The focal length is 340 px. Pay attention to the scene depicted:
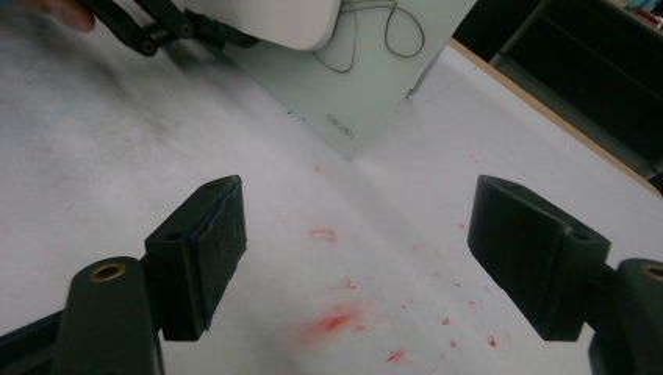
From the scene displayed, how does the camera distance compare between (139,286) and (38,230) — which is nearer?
(139,286)

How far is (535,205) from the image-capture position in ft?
0.257

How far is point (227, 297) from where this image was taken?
0.141 m

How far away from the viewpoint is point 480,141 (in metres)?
0.307

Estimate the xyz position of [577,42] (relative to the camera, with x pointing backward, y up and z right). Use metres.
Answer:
(-1.402, 0.600, 1.027)

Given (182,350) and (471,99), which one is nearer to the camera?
(182,350)

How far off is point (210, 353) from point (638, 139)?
1943 mm

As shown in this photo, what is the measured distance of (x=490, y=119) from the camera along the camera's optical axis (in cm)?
34.3

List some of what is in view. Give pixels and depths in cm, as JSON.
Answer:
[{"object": "board", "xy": [368, 86], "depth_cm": 20.4}]

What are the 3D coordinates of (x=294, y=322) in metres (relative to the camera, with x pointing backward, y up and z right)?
(-0.145, -0.058, -0.015)

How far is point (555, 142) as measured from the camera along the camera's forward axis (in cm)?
36.7

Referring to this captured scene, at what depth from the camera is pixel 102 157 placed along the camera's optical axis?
159 millimetres

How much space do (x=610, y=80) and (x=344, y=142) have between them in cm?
171.1

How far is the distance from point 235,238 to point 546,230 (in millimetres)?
75

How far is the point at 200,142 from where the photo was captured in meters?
0.186

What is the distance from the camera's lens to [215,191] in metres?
0.088

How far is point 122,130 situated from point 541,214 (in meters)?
0.184

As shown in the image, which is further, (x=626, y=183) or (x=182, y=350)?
(x=626, y=183)
